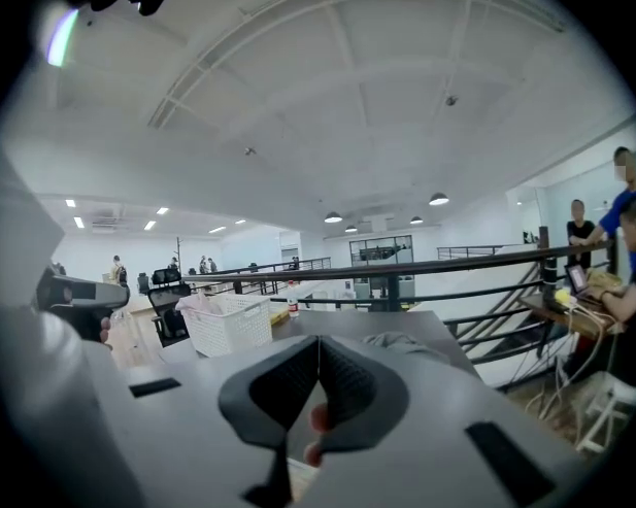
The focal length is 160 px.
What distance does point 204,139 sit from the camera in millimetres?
2214

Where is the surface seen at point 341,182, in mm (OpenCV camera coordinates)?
(739, -2247, 4664)

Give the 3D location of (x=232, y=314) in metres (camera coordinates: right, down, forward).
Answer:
(-0.273, 0.192, 0.443)

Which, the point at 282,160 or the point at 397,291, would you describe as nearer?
the point at 397,291

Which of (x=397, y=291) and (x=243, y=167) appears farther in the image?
(x=243, y=167)

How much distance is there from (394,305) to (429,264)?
0.345m

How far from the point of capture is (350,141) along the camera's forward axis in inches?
121.50

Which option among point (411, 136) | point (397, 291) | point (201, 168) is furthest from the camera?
point (411, 136)

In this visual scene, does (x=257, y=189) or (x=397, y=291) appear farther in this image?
(x=257, y=189)

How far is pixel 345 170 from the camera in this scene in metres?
4.092

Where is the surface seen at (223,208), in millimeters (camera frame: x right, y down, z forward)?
(-1926, -930, 2855)

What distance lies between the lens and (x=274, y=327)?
2.670ft

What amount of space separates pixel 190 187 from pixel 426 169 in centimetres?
574.9

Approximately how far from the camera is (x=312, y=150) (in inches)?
130.97

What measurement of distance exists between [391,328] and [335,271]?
0.528 metres

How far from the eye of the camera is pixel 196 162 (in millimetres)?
2187

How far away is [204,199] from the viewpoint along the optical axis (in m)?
2.468

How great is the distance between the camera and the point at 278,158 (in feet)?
11.268

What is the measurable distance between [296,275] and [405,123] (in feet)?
12.121

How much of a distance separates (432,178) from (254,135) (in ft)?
16.930

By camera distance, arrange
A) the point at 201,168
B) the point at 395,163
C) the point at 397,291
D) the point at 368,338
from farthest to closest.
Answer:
1. the point at 395,163
2. the point at 201,168
3. the point at 397,291
4. the point at 368,338

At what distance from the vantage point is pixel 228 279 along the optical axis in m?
1.503

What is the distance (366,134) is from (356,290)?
740.2 cm
